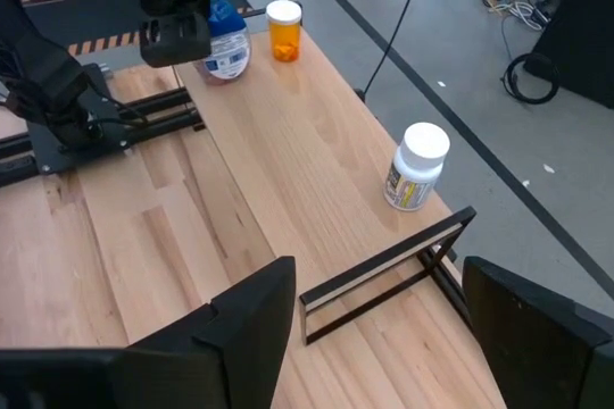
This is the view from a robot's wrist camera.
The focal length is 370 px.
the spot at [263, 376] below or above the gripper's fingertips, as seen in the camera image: Below.
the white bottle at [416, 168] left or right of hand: Right.
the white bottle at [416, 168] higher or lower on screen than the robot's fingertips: Higher.
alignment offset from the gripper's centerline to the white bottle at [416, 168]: Right: 2.1 in / down: 1.4 in.
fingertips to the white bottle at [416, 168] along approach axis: 9.8 in.
